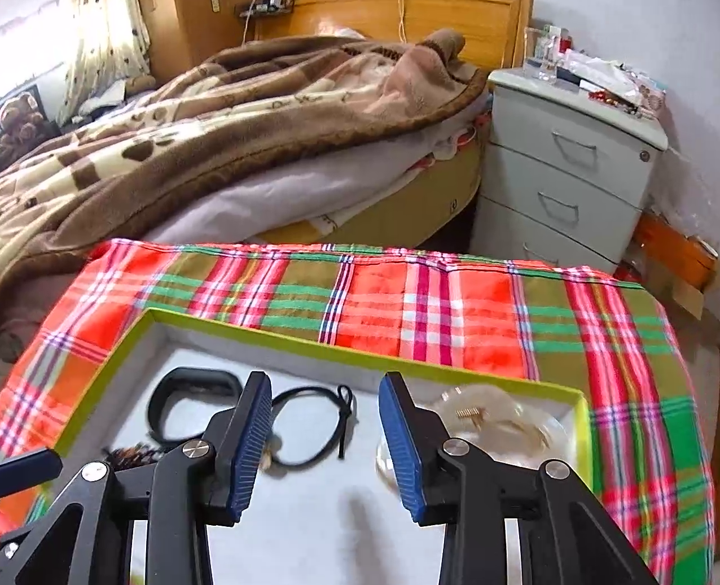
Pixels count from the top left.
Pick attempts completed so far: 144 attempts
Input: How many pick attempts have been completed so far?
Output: A total of 144 pick attempts have been completed so far.
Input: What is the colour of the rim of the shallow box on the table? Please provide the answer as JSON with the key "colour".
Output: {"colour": "yellow-green"}
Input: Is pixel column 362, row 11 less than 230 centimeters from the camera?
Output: Yes.
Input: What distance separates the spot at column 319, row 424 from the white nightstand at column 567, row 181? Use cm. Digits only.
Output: 70.6
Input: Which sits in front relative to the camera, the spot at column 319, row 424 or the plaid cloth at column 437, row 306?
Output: spot at column 319, row 424
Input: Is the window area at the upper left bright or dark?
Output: Very bright.
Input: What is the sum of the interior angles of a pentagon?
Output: The interior angles of a pentagon sum to 540 degrees.
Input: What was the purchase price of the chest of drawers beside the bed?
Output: Cannot be determined from the photo.
